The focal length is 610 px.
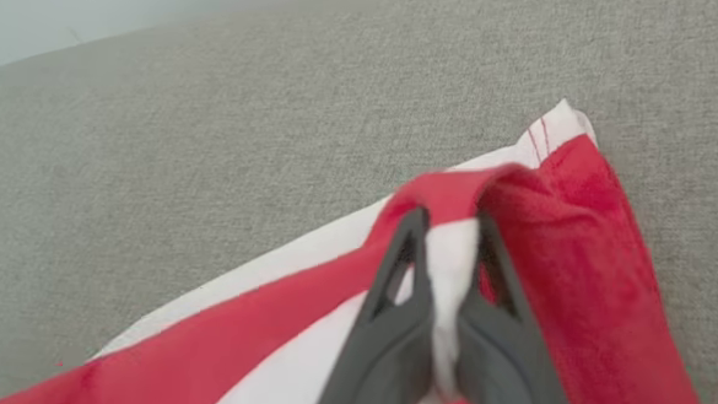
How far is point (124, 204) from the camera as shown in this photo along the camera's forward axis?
0.302 m

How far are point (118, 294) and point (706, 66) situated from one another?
24.1 cm

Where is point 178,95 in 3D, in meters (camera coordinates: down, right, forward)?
(-0.057, -0.094, 0.335)

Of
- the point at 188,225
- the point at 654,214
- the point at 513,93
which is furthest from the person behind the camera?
the point at 188,225

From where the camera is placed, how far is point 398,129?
0.236 meters

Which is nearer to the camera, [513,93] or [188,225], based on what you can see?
[513,93]

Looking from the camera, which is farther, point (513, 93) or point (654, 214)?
point (513, 93)

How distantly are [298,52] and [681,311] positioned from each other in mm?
216

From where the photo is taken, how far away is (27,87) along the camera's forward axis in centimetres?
46.0

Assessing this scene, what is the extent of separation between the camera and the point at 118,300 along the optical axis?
26.6 cm

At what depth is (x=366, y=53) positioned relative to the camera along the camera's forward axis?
0.275 metres

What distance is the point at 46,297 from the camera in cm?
29.5

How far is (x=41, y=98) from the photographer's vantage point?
0.432m

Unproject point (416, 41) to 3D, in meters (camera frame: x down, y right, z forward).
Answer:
(-0.071, 0.025, 0.263)

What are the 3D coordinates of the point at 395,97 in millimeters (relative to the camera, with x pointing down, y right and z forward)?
(-43, 15, 247)

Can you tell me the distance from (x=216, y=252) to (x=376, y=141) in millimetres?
75

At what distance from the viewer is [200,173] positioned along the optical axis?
0.931 ft

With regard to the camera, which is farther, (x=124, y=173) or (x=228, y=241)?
(x=124, y=173)

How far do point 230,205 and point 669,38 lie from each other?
0.596 ft

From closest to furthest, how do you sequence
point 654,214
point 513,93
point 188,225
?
point 654,214
point 513,93
point 188,225

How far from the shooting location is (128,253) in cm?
27.8

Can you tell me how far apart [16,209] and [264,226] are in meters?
0.184

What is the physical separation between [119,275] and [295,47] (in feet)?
0.430
